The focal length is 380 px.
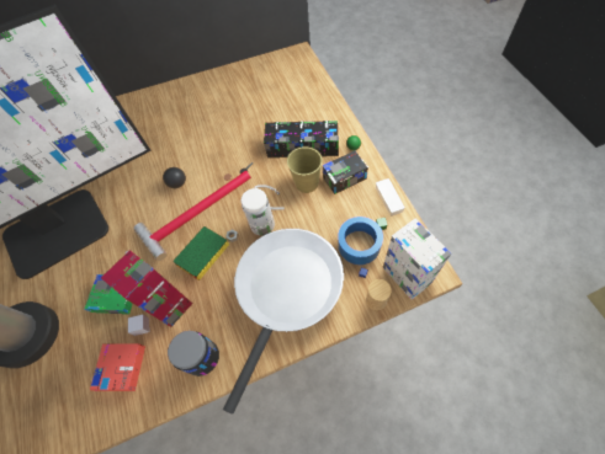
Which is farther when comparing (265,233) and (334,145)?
(334,145)

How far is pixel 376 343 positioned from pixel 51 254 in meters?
1.160

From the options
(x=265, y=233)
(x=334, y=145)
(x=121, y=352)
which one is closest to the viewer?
(x=121, y=352)

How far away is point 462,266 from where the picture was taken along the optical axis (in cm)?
166.9

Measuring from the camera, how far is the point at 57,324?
0.869 m

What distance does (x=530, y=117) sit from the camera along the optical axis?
2.052 m

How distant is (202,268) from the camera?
88.6cm

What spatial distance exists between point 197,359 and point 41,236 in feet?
1.852

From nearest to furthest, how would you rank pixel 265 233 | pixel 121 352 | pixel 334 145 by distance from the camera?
pixel 121 352 < pixel 265 233 < pixel 334 145

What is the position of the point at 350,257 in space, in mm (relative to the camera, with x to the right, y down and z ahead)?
(113, 72, 867)

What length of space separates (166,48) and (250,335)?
877 mm

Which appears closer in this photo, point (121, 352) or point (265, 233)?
point (121, 352)

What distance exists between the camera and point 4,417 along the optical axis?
0.798 m

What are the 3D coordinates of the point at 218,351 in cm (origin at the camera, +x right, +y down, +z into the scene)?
(-17.4, 26.2, 81.2)

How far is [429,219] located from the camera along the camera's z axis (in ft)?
5.888

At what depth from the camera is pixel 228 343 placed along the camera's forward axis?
0.828 meters

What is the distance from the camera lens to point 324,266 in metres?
0.889

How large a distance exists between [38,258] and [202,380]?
50.9 centimetres

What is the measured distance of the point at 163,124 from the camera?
1147 mm

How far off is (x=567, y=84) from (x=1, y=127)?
2415 mm

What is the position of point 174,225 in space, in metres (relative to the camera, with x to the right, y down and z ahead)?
(-0.312, -0.003, 0.952)

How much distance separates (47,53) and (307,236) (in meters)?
0.598
